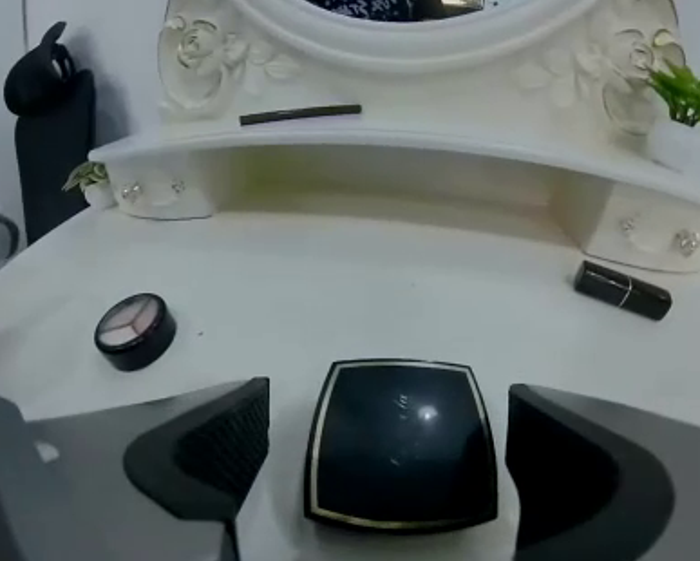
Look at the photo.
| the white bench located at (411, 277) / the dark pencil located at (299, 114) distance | 199 mm |
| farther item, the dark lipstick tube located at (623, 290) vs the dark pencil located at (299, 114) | The dark pencil |
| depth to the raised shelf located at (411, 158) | 285 mm |
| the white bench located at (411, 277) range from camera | 191 mm |
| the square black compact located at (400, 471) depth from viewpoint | 89 mm |
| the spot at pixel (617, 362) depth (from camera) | 114 mm |
